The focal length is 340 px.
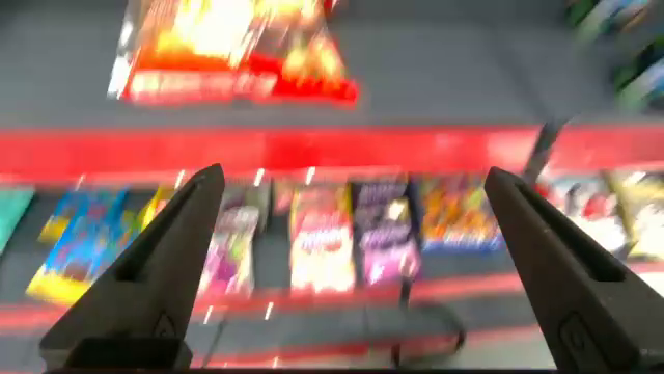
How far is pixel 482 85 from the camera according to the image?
29.9cm

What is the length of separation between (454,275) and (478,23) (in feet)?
1.436

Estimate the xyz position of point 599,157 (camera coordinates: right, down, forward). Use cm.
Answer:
(23.0, -3.1, 29.3)

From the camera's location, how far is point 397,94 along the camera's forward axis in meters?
0.281

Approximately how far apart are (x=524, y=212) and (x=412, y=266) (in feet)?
1.763

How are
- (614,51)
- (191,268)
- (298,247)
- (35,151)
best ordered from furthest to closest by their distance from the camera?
(298,247) → (614,51) → (35,151) → (191,268)

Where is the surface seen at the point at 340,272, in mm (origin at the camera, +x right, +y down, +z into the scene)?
(18, 139, 605)

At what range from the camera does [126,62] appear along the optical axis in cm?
25.2

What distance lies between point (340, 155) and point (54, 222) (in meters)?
0.594

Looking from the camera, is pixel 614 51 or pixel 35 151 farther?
pixel 614 51

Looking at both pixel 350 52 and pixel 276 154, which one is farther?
pixel 350 52

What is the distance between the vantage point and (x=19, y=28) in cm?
28.6

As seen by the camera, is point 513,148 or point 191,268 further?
point 513,148

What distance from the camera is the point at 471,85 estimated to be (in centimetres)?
29.8

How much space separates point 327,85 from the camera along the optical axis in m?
0.257

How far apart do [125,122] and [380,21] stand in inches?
9.85

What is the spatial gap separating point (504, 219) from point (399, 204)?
22.37 inches

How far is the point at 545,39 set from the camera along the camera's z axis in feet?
1.153

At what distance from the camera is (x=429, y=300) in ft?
2.221

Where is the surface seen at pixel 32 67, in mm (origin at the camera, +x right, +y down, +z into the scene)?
(-228, -97, 262)

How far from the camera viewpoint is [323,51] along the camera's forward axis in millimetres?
244

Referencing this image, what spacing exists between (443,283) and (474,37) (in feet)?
1.433

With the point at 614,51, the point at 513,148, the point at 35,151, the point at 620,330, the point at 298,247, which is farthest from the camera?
the point at 298,247
